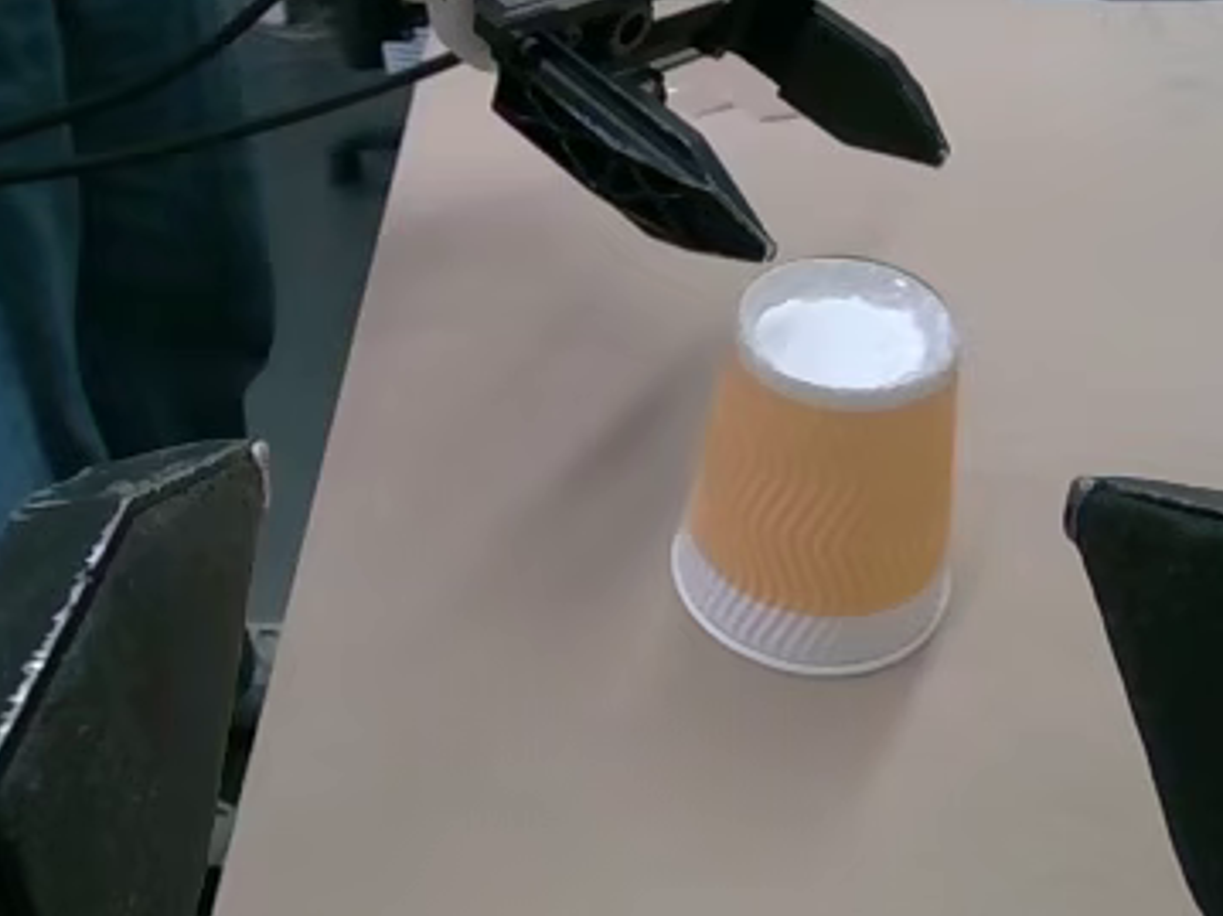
Operator: The cup never gets reached by a sideways scan starting at the image centre if the scan goes which way, right or left?
Robot: left
Operator: Does the right half of the photo contain less or more of the cup than the left half?
Robot: more
